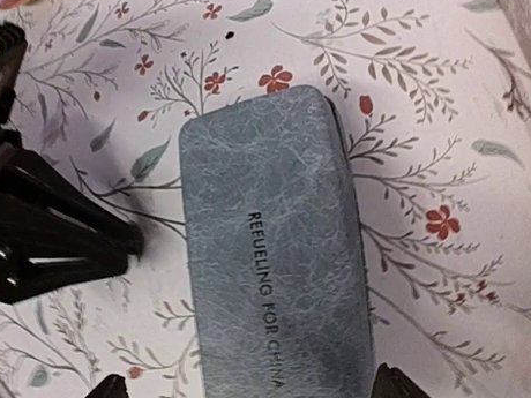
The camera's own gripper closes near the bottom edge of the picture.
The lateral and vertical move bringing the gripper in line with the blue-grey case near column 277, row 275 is 0.010 m right and 0.001 m up.
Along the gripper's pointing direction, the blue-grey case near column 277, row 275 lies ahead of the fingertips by 0.051 m.
